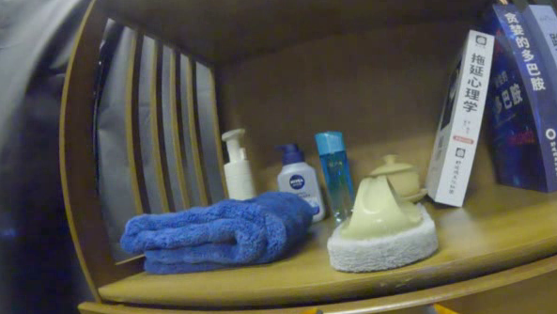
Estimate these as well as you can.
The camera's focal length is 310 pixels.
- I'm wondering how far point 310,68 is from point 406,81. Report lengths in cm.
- About 17.5 centimetres.
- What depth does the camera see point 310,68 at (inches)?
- 21.5 inches from the camera.
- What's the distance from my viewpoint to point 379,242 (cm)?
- Its depth is about 16.4 centimetres.
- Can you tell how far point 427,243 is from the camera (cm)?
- Its depth is about 16.2 centimetres.
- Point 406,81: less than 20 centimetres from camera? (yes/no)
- No.
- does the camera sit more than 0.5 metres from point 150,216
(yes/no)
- No.
